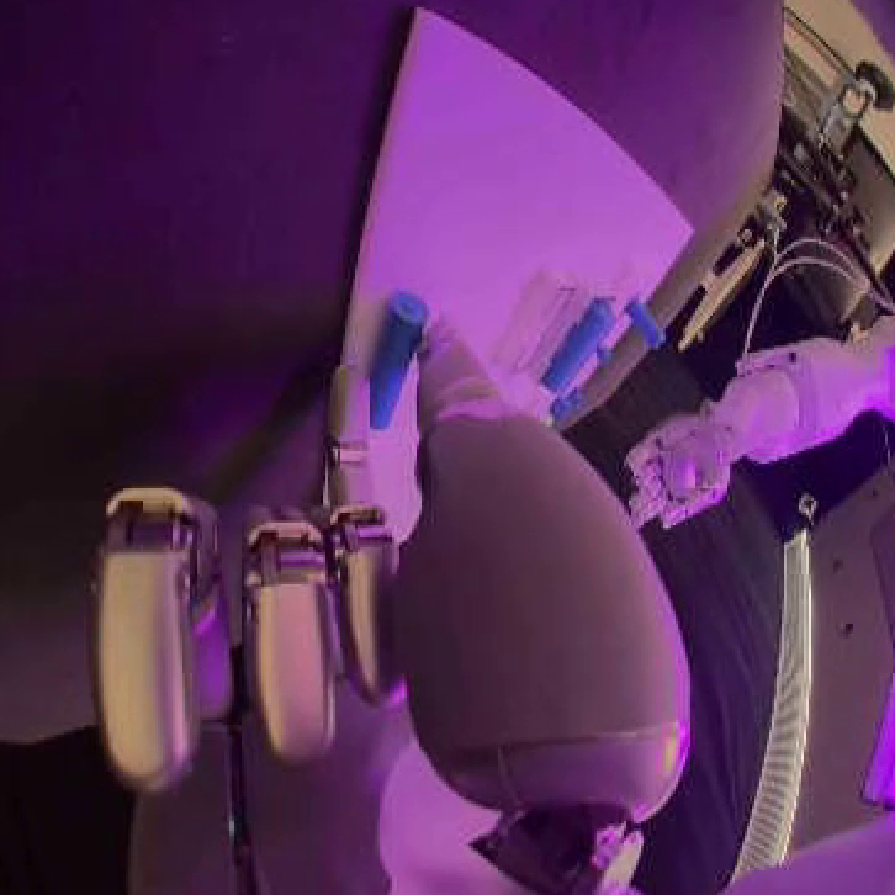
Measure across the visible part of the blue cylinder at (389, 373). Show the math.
Physical size ≈ 5.1 cm
Opposite edges: (374, 427), (411, 297)
Apparent size = sqrt((411 - 374)^2 + (427 - 297)^2) = 135 px
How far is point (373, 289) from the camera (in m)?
0.114
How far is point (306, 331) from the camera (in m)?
0.112
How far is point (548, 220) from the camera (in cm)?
13.4
